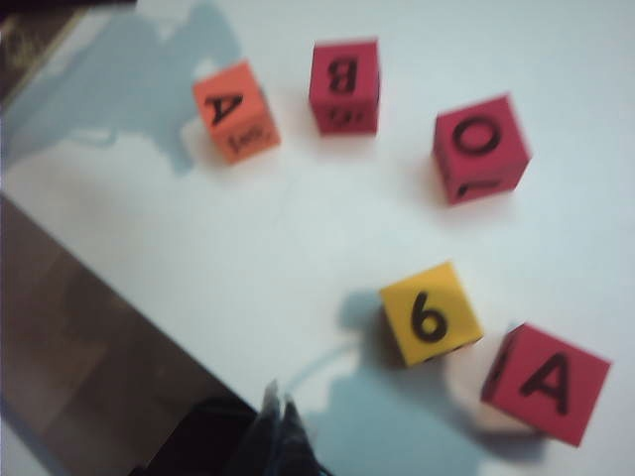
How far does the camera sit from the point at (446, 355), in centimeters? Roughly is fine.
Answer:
32cm
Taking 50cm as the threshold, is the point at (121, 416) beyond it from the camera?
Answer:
yes
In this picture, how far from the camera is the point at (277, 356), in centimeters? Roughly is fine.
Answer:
34cm
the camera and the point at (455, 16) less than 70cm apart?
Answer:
yes
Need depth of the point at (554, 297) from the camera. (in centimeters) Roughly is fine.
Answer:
32cm
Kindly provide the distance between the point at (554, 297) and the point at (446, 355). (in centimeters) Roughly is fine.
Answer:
9cm
